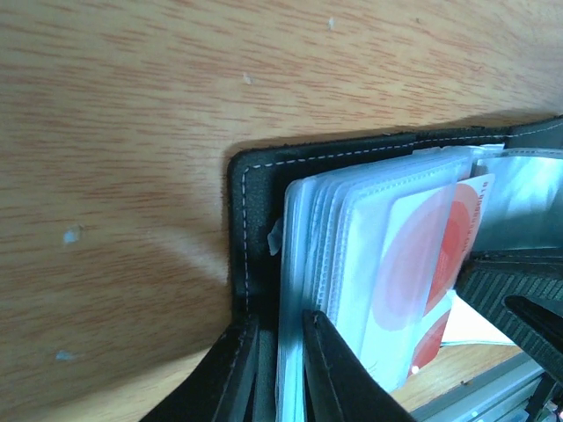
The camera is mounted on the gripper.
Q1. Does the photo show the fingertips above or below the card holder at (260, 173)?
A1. Below

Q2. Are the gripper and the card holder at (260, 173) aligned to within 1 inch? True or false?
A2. False

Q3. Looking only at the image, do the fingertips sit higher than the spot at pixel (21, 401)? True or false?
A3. True

